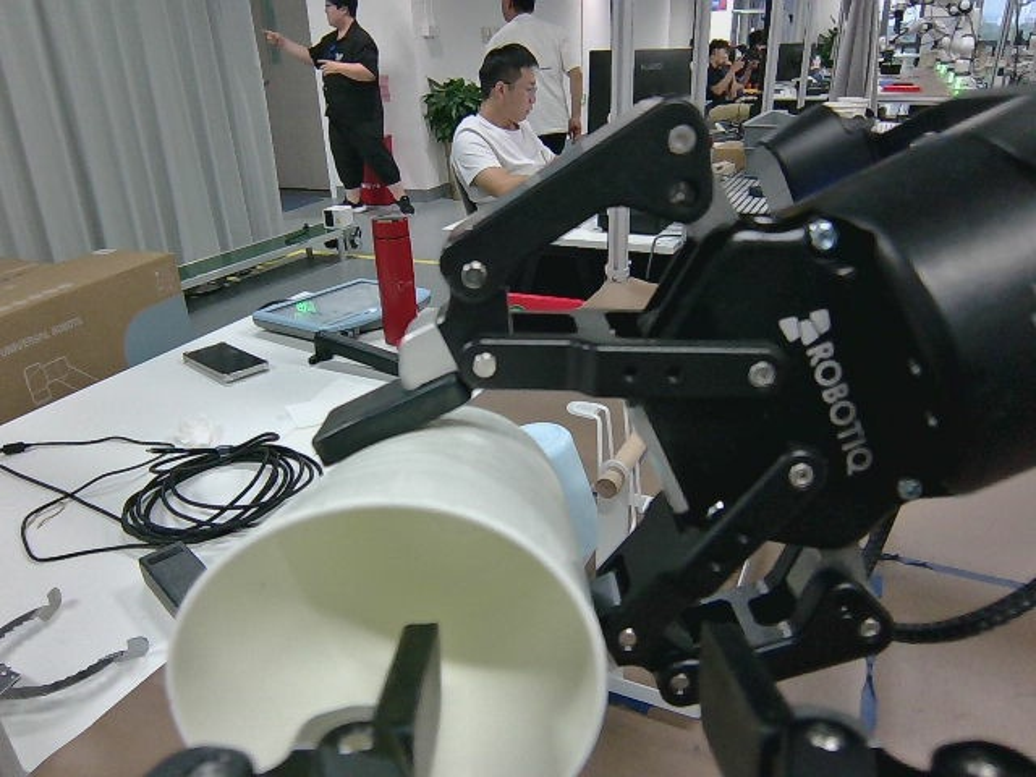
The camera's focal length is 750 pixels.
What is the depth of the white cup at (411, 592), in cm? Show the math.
Physical size ≈ 8.2 cm
Opposite edges: (190, 592), (586, 592)
Size in the image = 586 - 190 = 396 px
Depth = focal length · physical size / size in the image = 750 · 8.2 / 396 = 15.5 cm
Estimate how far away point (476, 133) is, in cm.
267.1
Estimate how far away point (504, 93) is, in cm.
264.3
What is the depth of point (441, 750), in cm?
16.2
